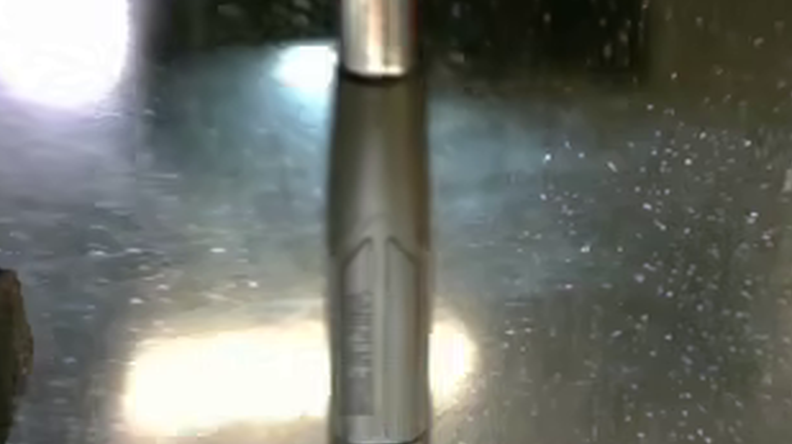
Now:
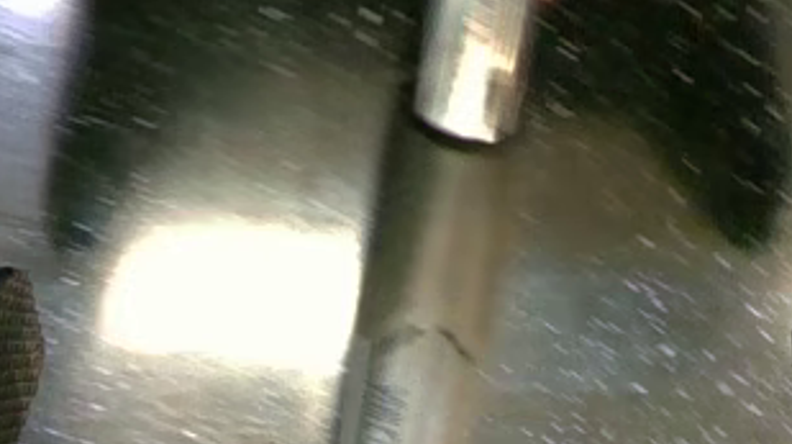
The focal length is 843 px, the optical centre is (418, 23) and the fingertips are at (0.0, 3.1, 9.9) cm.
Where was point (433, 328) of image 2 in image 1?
[383, 238]
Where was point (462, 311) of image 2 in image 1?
[403, 221]
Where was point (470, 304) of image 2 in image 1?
[408, 213]
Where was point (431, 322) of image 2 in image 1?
[381, 233]
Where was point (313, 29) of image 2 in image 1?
[261, 19]
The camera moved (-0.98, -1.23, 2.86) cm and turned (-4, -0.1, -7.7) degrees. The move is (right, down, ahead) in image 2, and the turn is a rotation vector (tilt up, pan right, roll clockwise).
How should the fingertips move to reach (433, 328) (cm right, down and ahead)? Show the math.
Match in image 1: (383, 238)
Lens distortion: small
Corrected for the turn = (383, 238) rotated by (4, 0.1, 7.7) degrees = (361, 170)
Parallax in y = 170 − 328 = -158 px
Pixels from centre = 170 − 23 = 147 px
Depth = (focal length × move down − pixels from centre × move ahead) / parallax = (843 × (-1.23) − 147 × 2.86) / (-158) = (-1036.89 − 420.42) / (-158) = -1457.31 / (-158) = 9.2 cm
Right of the camera = (x − centre x) × depth / focal length = (433 − 418) × 9.2 / 843 = 0.2 cm
Down from the camera = (y − centre y) × depth / focal length = (328 − 23) × 9.2 / 843 = 3.3 cm
From the fingertips = (right, down, depth) − fingertips = (0.2, 3.3, 9.2) − (0.0, 3.1, 9.9) = (0.2, 0.2, -0.7) cm
Between the fingers? yes
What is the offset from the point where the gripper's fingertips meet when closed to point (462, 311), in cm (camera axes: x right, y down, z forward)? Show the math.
Match in image 1: (403, 221)
Lens distortion: small
Corrected for the turn = (403, 221) rotated by (4, 0.1, 7.7) degrees = (383, 156)
Parallax in y = 156 − 311 = -155 px
Pixels from centre = 156 − 23 = 133 px
Depth = (focal length × move down − pixels from centre × move ahead) / parallax = (843 × (-1.23) − 133 × 2.86) / (-155) = (-1036.89 − 380.38) / (-155) = -1417.27 / (-155) = 9.1 cm
Right of the camera = (x − centre x) × depth / focal length = (462 − 418) × 9.1 / 843 = 0.5 cm
Down from the camera = (y − centre y) × depth / focal length = (311 − 23) × 9.1 / 843 = 3.1 cm
From the fingertips = (right, down, depth) − fingertips = (0.5, 3.1, 9.1) − (0.0, 3.1, 9.9) = (0.5, 0.0, -0.8) cm
Between the fingers? yes
